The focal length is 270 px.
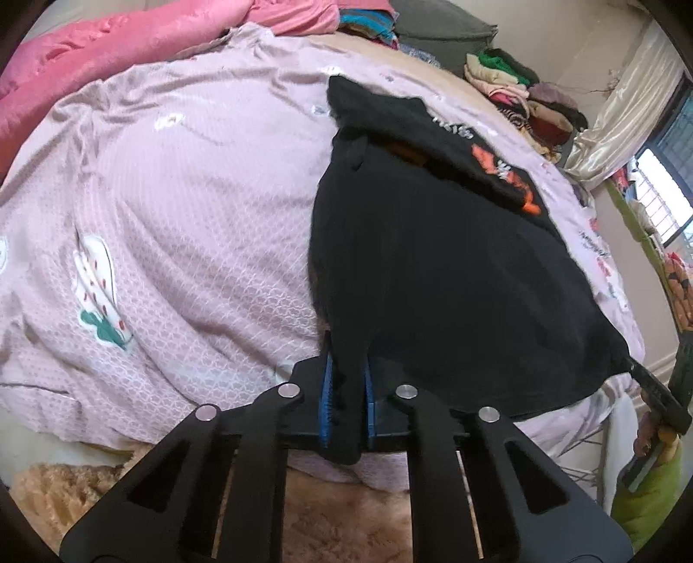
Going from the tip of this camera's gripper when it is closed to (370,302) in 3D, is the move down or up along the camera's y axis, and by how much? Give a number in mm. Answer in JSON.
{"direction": "up", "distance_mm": 21}

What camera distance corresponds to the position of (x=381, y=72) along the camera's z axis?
53.0 centimetres

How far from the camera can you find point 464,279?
0.178m

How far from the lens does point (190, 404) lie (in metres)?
0.093

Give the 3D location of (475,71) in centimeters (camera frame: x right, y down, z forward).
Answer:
(93.7, -147.3, 132.9)

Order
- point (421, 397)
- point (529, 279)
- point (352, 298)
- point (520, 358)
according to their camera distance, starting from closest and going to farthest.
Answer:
point (421, 397) < point (352, 298) < point (520, 358) < point (529, 279)

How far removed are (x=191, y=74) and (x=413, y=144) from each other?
31.3cm

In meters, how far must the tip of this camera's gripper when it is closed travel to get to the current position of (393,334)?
0.027

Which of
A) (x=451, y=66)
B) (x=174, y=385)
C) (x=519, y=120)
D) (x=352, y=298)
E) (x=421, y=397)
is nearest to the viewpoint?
(x=421, y=397)

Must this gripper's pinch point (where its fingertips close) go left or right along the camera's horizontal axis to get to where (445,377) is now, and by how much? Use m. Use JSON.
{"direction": "right", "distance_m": 0.060}

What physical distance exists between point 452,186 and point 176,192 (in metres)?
0.265

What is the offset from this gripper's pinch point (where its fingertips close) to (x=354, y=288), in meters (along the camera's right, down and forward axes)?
(0.005, -0.028, 0.008)

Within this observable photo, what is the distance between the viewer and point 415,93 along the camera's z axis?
50.0 cm

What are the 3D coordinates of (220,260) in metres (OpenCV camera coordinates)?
(-0.066, -0.008, 0.129)

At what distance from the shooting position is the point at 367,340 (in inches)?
4.63

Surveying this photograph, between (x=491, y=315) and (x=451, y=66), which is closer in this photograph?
(x=491, y=315)

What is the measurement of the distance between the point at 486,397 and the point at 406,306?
8.3cm

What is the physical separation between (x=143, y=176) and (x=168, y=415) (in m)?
0.163

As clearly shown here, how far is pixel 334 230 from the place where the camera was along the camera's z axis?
0.155m

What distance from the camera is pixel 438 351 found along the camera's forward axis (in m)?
0.145

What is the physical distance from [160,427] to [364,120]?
0.982 feet

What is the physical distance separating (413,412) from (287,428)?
0.035 meters

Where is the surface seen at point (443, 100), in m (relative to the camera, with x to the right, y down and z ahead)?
(0.255, -0.460, 0.556)

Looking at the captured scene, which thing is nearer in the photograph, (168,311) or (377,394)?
(377,394)

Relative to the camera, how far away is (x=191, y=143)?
0.181 m

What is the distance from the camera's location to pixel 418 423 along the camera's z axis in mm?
61

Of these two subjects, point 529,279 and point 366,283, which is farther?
point 529,279
